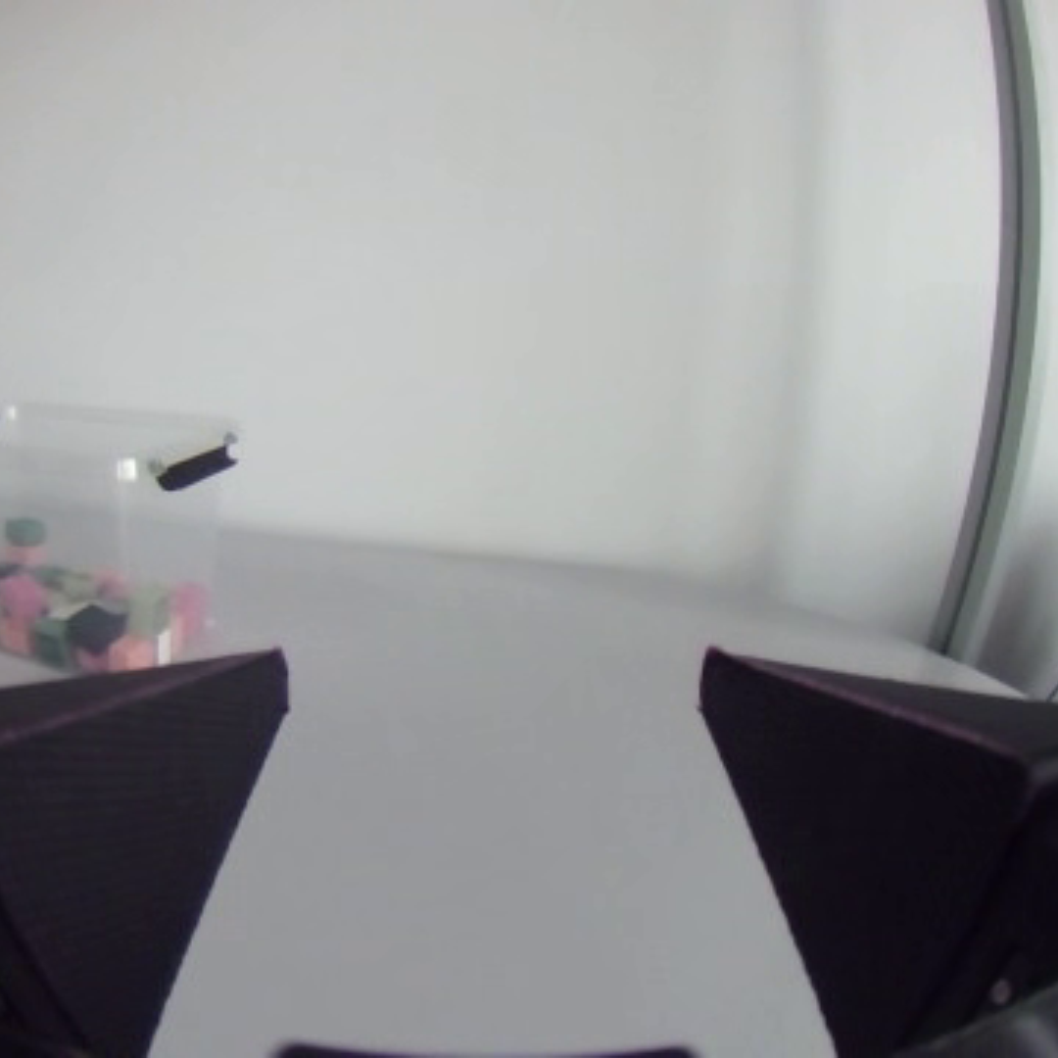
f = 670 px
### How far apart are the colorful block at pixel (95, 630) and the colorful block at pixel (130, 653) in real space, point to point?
3.0 cm.

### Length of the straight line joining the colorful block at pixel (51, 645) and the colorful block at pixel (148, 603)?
9.5 cm.

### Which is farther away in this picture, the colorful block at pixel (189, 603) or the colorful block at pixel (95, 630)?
The colorful block at pixel (189, 603).

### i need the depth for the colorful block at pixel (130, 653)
40.7 cm.

